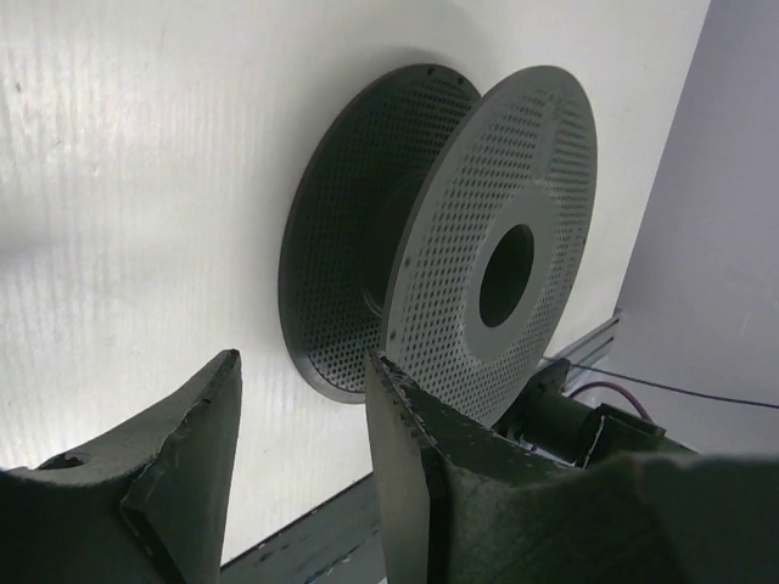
- the disc located at column 379, row 149 side-to-side offset from the gripper axis (centimetres; count right as positive): +3.3
- forward gripper travel left to the disc located at column 379, row 149 (centimetres): 14.2
